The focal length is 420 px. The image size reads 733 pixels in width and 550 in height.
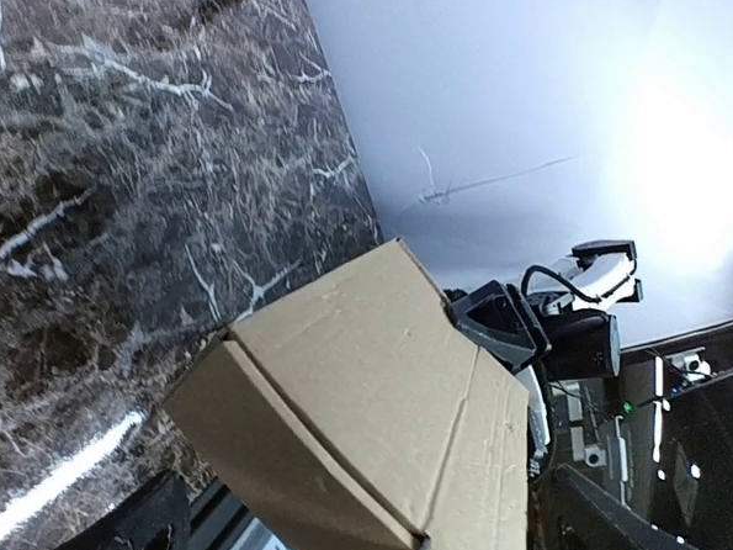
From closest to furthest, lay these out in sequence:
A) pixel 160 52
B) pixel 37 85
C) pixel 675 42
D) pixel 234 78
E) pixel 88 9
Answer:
1. pixel 37 85
2. pixel 88 9
3. pixel 160 52
4. pixel 234 78
5. pixel 675 42

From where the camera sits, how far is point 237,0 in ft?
1.556

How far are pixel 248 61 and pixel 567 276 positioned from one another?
535 mm

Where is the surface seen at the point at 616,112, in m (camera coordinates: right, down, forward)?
(0.469, -0.302, 0.657)

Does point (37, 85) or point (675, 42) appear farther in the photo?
point (675, 42)

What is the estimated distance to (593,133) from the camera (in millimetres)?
685

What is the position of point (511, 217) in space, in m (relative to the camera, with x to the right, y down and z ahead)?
(0.281, -0.111, 0.782)

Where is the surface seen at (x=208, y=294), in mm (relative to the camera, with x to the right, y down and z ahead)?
(-137, 17, 350)

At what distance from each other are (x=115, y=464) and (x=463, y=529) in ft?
0.729

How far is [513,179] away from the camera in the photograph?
0.761 meters

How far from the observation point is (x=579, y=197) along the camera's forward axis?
728mm

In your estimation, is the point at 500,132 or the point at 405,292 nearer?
the point at 405,292

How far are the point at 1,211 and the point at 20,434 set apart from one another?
5.17 inches

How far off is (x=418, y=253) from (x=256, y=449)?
0.759m

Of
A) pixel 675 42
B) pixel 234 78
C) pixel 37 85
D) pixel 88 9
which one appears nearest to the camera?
pixel 37 85

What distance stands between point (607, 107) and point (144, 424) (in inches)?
33.06

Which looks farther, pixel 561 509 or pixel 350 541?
pixel 350 541

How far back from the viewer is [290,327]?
0.483 ft

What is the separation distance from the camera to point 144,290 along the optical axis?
28.5cm

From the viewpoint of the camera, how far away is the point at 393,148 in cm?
81.7

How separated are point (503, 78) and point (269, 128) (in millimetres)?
474

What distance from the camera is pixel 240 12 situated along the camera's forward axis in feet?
1.572

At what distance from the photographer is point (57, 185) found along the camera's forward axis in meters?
0.226
